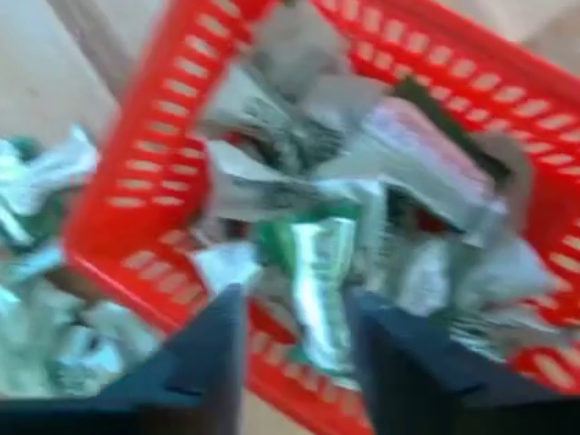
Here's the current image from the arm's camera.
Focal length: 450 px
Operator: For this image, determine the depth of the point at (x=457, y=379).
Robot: 6.4 centimetres
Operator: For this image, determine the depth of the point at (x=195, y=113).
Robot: 15.4 centimetres
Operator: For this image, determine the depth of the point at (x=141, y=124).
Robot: 14.1 centimetres
